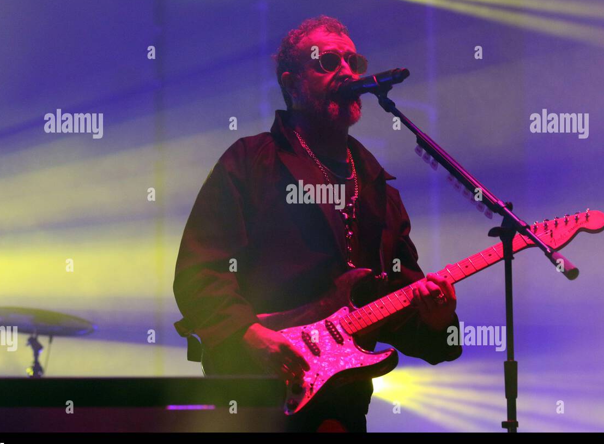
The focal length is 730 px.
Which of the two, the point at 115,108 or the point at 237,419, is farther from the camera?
the point at 115,108

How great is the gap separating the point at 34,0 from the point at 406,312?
7.55 feet

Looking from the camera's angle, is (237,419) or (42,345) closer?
(237,419)

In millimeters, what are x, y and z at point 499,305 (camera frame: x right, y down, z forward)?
(878, 372, 3233)

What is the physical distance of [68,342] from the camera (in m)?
3.30

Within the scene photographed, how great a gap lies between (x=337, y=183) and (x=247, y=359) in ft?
2.77

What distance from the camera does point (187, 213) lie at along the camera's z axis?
3.35m

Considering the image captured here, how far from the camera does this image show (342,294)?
2.87m

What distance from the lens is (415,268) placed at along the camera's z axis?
3.14m

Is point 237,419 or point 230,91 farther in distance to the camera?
point 230,91

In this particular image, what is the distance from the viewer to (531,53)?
11.2ft

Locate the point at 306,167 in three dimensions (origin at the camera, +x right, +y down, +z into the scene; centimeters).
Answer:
(2, -23, 311)

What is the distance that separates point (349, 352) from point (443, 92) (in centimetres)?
134

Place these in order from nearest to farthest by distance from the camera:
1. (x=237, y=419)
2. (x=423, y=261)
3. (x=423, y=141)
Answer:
(x=237, y=419), (x=423, y=141), (x=423, y=261)

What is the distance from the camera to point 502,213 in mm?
2641

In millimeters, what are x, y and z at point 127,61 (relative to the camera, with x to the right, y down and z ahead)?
(-820, -751, 3446)

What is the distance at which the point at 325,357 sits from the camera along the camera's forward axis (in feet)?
8.93

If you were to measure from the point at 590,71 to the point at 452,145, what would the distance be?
748 millimetres

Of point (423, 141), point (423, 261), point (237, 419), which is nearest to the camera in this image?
point (237, 419)

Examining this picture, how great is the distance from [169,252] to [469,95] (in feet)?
5.12

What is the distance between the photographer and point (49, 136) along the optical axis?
11.4ft

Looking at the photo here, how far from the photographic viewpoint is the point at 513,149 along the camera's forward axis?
334cm

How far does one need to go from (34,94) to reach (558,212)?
2501 millimetres
